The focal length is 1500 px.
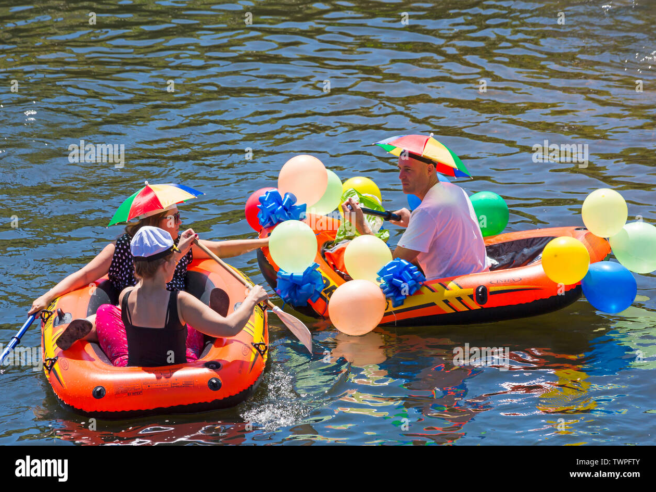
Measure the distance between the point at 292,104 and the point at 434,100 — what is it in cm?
222

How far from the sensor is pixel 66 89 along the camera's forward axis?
24.1 metres

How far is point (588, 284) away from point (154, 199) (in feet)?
12.1

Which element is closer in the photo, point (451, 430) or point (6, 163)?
point (451, 430)

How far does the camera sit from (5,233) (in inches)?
656

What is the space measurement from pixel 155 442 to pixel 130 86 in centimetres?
1524

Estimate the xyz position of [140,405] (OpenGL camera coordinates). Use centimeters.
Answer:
(-127, -108, -1017)

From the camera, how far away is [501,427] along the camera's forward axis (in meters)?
10.1

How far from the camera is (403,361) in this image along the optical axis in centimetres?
1212

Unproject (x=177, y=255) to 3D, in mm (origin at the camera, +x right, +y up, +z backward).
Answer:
(-1165, -73, -11632)

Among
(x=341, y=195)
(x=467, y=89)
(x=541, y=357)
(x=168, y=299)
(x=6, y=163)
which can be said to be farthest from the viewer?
(x=467, y=89)

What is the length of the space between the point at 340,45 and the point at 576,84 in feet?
17.1

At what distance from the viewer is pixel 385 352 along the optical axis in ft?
41.0

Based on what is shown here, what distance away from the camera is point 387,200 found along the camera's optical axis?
18.0m

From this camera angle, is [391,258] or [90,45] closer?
[391,258]

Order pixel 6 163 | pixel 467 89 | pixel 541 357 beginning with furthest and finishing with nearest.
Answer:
pixel 467 89, pixel 6 163, pixel 541 357

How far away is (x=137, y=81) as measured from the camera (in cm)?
2489

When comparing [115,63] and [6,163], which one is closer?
[6,163]

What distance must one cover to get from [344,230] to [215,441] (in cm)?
495

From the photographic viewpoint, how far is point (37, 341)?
42.1 feet

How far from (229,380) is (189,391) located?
14.8 inches

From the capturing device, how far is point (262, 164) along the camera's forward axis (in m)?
19.9

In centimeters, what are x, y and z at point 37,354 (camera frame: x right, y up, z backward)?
(-242, -90, -1248)
